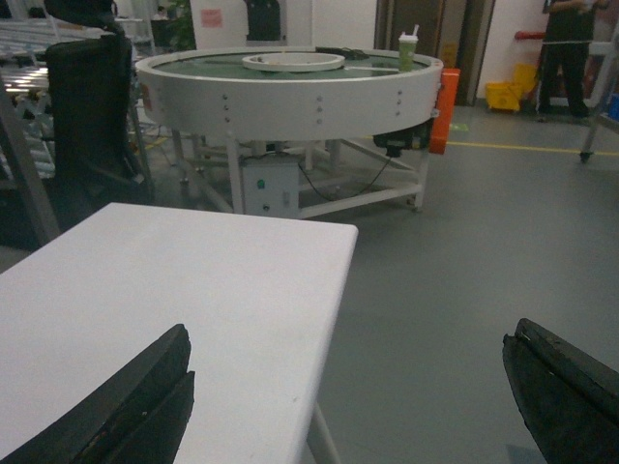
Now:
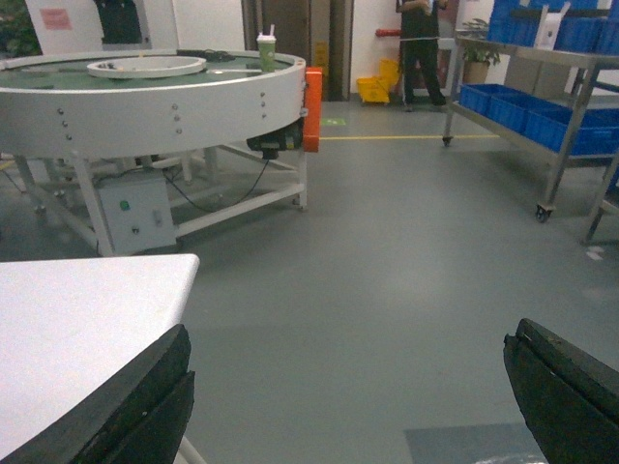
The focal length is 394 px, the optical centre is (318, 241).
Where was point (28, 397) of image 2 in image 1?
[237, 313]
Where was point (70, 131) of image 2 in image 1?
[229, 115]
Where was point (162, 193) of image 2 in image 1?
[293, 177]
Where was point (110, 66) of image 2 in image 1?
[259, 59]
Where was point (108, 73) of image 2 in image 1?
[260, 66]
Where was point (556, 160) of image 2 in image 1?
out of view
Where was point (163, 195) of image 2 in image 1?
[295, 179]
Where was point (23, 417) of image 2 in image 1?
[236, 326]
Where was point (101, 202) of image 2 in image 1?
[242, 179]
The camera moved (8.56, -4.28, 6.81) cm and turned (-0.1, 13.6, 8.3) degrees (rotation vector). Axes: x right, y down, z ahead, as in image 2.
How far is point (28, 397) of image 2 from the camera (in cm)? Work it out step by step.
Match in image 1: (237, 313)
Lens distortion: small
Corrected for the turn = (237, 313) rotated by (0.1, -13.6, -8.3) degrees = (145, 337)
Shift in x = 145 - 28 = 117 px
Pixels from centre = 145 - 318 = -173 px
Depth = (focal length × move right - pixels from centre × move ahead) / shift = (394 × 8.56 - (-173) × 6.81) / 117 = (3372.64 - (-1178.13)) / 117 = 4550.77 / 117 = 38.9 cm
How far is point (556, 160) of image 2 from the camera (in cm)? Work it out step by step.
Match in image 1: out of view, so can't triangulate
Depth by eye ≈ 218.9 cm
